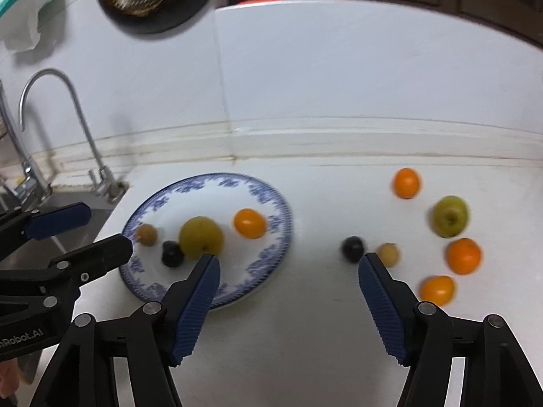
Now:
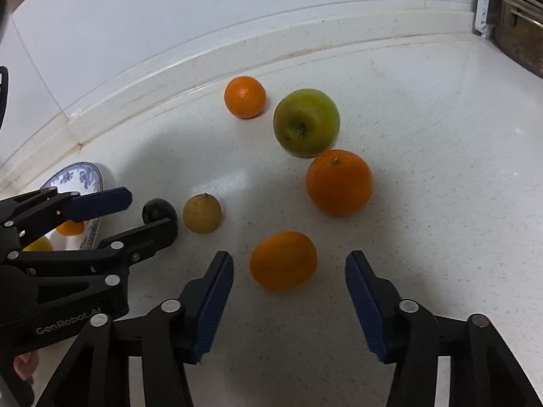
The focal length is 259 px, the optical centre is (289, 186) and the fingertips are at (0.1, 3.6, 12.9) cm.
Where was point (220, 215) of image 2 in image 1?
[398, 259]
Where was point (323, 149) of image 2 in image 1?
[456, 235]
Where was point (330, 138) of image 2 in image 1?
[462, 229]
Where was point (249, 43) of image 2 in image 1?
[404, 137]
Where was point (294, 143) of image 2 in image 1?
[443, 228]
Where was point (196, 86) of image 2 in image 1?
[357, 154]
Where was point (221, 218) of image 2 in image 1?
[397, 260]
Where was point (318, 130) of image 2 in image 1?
[458, 224]
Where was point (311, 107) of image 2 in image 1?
[459, 209]
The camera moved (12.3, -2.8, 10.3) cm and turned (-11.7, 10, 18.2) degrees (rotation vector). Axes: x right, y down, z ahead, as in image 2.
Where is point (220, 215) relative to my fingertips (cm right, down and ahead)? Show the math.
In image 1: (398, 259)
Lens distortion: too large to triangulate
Depth by eye ≈ 16.5 cm
Right of the camera = (x − centre x) × depth ÷ focal length = (220 − 289) × 16.5 ÷ 259 = -4.4 cm
Down from the camera = (y − centre y) × depth ÷ focal length = (215 − 186) × 16.5 ÷ 259 = 1.8 cm
From the fingertips = (right, down, depth) − fingertips = (-4.4, 1.8, 16.5) − (0.1, 3.6, 12.9) = (-4.5, -1.8, 3.6) cm
Is that point where the fingertips would close? no
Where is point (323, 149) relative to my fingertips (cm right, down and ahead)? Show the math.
In image 1: (456, 235)
Lens distortion: too large to triangulate
Depth by eye ≈ 17.9 cm
Right of the camera = (x − centre x) × depth ÷ focal length = (323 − 289) × 17.9 ÷ 259 = 2.3 cm
Down from the camera = (y − centre y) × depth ÷ focal length = (149 − 186) × 17.9 ÷ 259 = -2.6 cm
From the fingertips = (right, down, depth) − fingertips = (2.3, -2.6, 17.9) − (0.1, 3.6, 12.9) = (2.2, -6.2, 5.0) cm
Is that point where the fingertips would close? no
